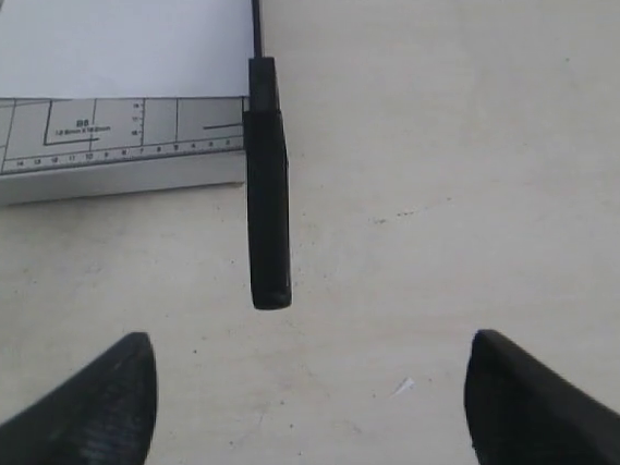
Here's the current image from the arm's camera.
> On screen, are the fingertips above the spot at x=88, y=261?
No.
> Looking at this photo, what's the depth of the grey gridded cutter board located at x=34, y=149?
31.8 cm.
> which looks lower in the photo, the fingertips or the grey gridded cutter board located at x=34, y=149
The fingertips.
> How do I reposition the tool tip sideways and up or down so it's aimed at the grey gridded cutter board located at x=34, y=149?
16.1 cm left and 0.2 cm up.
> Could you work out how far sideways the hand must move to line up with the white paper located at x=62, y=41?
16.1 cm left.
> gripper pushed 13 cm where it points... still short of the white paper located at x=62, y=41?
Yes.
